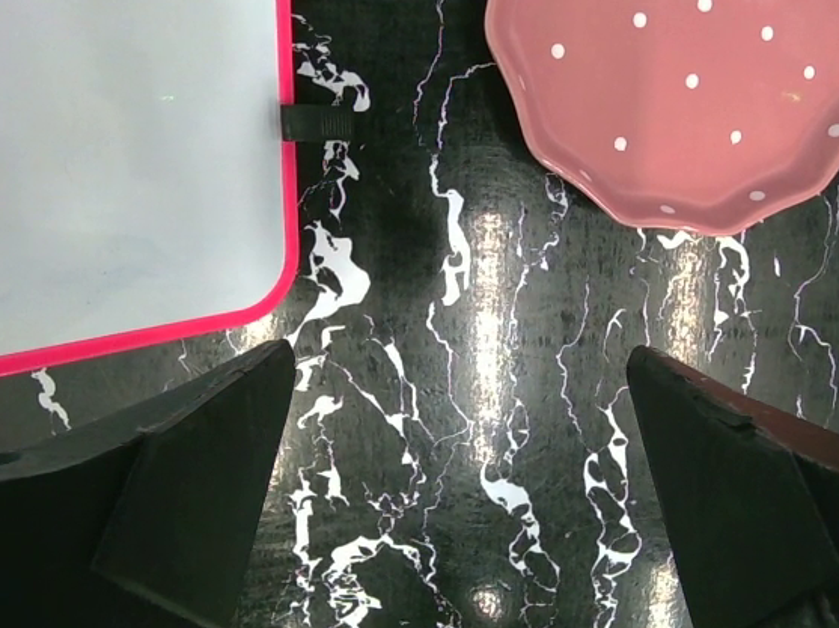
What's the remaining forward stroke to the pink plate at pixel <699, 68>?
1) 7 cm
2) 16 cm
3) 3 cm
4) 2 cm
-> 2
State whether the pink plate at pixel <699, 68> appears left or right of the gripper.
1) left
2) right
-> 2
